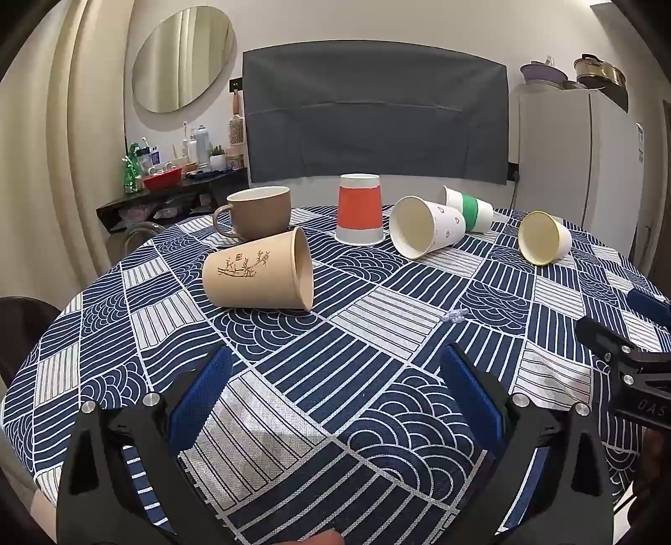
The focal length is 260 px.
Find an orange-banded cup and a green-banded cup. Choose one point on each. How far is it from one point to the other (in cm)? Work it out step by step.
Orange-banded cup: pixel (359, 215), depth ≈ 33.2 cm
Green-banded cup: pixel (469, 207), depth ≈ 36.0 cm
Gap in the image plane ≈ 18.2 cm
Depth gap = 36.0 - 33.2 = 2.8 cm
Total distance = √(gap in the image plane² + depth gap²) = √(18.2² + 2.8²) = 18.4 cm
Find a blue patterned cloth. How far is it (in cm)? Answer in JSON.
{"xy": [377, 319], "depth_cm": 21.0}
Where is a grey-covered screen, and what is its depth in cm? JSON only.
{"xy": [373, 112], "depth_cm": 86.9}
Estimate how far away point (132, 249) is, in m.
0.75
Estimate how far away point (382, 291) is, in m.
0.25
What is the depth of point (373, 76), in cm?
79.8
